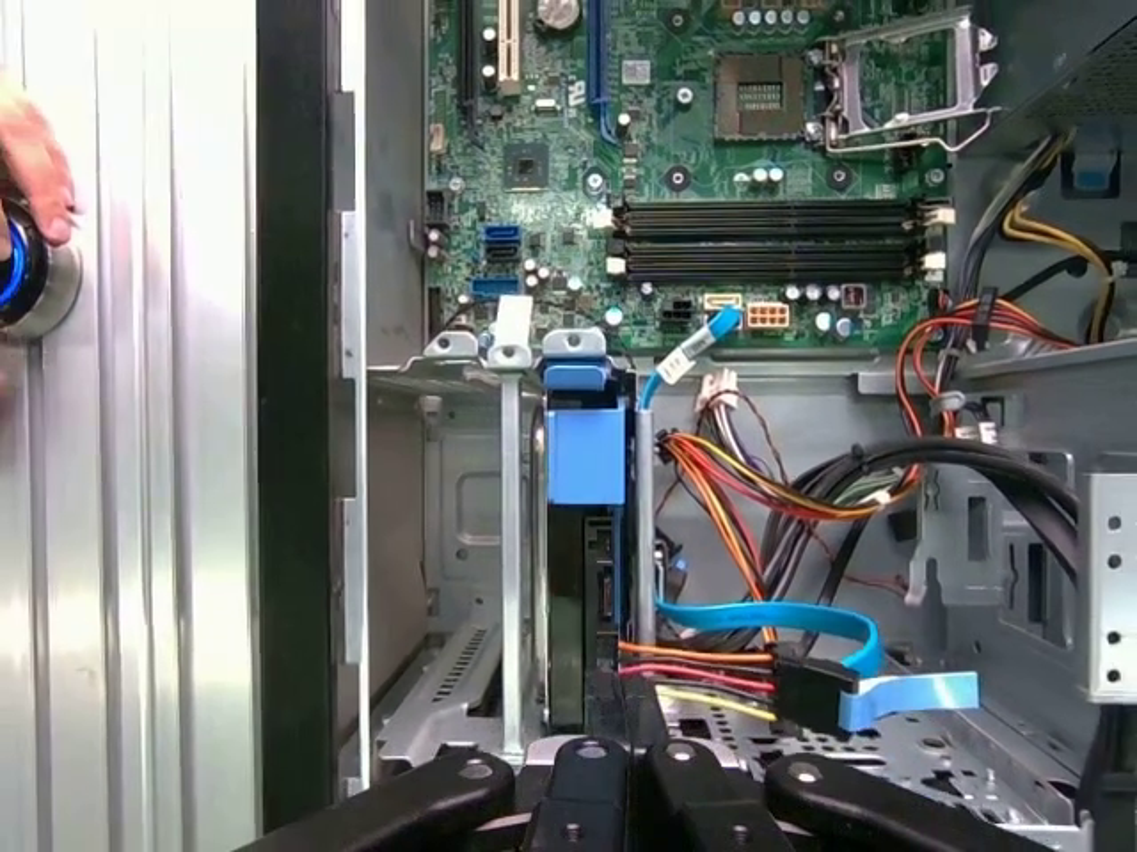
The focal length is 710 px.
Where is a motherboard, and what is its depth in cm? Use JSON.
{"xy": [633, 169], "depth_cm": 33.5}
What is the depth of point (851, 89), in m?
0.323
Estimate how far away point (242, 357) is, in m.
0.365
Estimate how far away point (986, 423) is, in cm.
29.0
